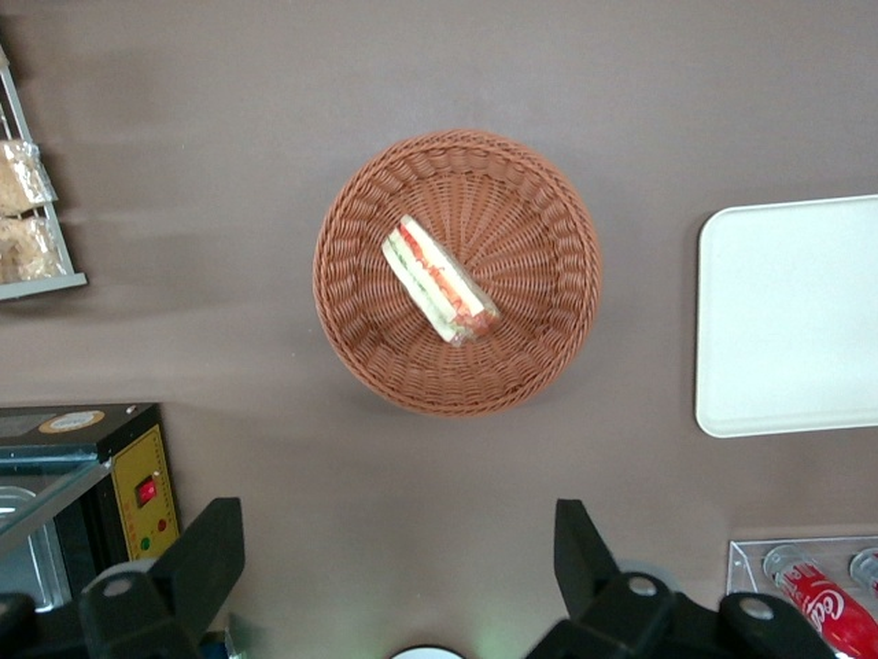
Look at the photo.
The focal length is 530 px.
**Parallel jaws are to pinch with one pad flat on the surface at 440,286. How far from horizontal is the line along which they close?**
54 deg.

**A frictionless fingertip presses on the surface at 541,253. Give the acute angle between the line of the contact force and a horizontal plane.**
88 deg.

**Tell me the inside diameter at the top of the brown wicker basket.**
27.3 centimetres.

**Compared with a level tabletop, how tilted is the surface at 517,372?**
53 deg.

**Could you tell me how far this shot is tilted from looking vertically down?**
13 deg.

